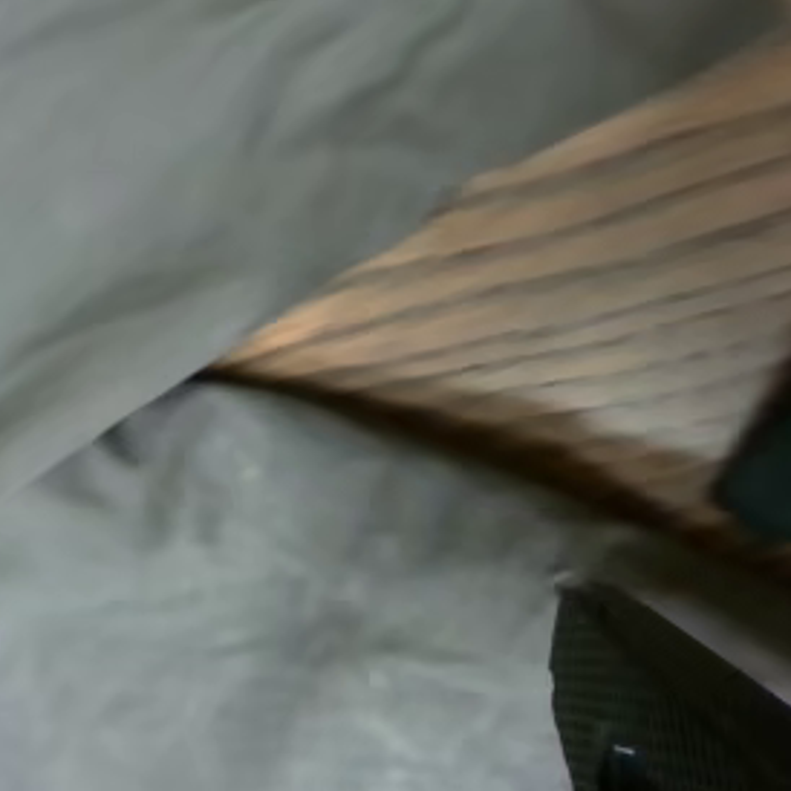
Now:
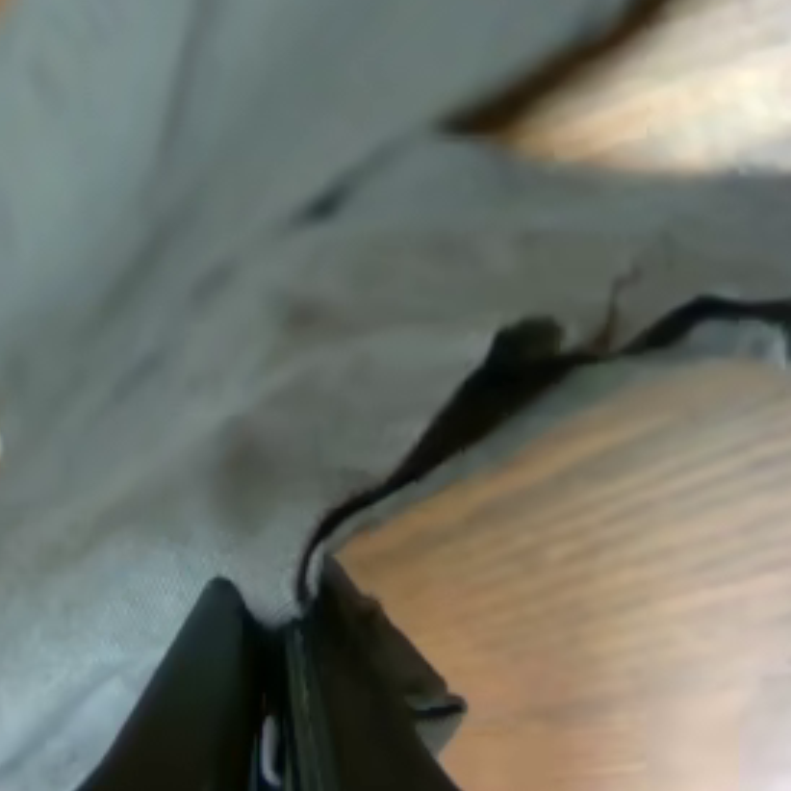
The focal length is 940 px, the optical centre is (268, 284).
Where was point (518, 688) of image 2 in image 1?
out of view
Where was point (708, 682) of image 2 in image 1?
out of view
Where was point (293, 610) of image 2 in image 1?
on the gripper
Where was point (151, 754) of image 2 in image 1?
on the gripper
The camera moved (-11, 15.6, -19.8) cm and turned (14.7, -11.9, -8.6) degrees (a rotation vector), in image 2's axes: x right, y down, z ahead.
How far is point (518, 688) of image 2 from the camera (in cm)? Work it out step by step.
Match in image 1: out of view, so can't triangulate
Depth ≈ 42.8 cm
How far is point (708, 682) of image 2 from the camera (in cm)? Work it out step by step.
Match in image 1: out of view, so can't triangulate
Depth ≈ 38.2 cm
